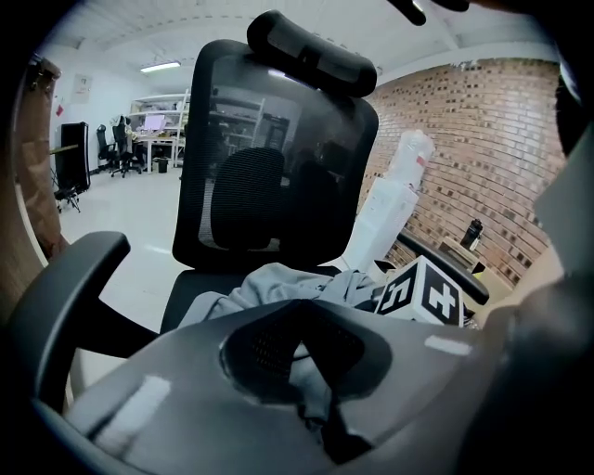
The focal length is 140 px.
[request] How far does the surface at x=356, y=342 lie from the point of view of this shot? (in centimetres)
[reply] The surface at x=356, y=342 sits 5.4 cm from the camera.
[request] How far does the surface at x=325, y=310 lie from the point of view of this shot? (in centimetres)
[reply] The surface at x=325, y=310 sits 8.2 cm from the camera.
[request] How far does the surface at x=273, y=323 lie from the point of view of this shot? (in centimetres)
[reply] The surface at x=273, y=323 sits 6.9 cm from the camera.
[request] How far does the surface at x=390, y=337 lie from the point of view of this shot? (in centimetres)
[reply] The surface at x=390, y=337 sits 4.8 cm from the camera.
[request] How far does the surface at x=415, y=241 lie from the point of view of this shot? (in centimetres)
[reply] The surface at x=415, y=241 sits 28.1 cm from the camera.
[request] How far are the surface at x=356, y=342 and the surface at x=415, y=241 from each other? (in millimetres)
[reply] The surface at x=356, y=342 and the surface at x=415, y=241 sit about 339 mm from each other.
